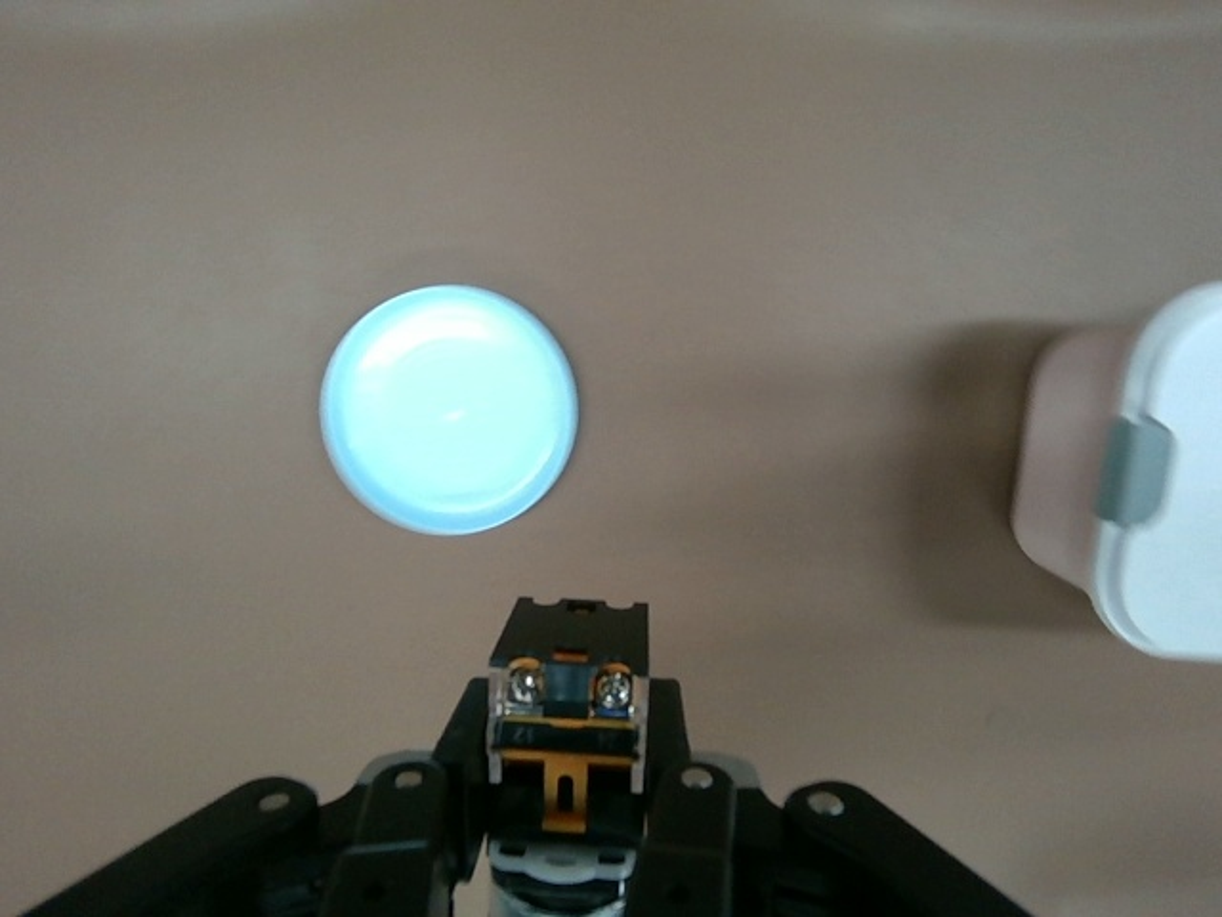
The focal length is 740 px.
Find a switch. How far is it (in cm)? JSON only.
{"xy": [568, 675], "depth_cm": 13.4}
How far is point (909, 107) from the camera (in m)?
0.561
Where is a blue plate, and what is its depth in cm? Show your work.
Pixel: (449, 405)
Endpoints: (319, 409), (579, 409)
Span in the image = 579 − 319 = 260 px
Actual span ≈ 19.4 cm
Distance from the camera = focal length × actual span / span in the image = 740 × 19.4 / 260 = 55.2 cm
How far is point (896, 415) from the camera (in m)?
0.597
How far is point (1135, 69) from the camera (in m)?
0.567
